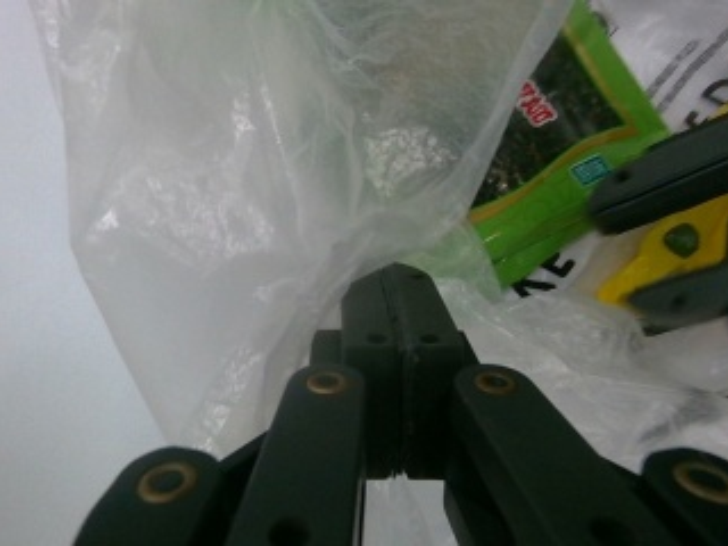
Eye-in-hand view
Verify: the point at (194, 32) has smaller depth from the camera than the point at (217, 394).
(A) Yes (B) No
(B) No
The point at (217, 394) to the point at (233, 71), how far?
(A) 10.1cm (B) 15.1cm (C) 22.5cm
(A) 10.1cm
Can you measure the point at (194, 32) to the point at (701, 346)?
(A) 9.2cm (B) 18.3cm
(B) 18.3cm
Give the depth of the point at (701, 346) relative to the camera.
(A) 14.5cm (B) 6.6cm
(A) 14.5cm
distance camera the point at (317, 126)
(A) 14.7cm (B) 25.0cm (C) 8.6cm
(A) 14.7cm
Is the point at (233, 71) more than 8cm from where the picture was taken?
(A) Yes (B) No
(A) Yes
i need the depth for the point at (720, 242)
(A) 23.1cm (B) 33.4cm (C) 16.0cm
(C) 16.0cm
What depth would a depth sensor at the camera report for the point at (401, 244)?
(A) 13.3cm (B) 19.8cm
(A) 13.3cm
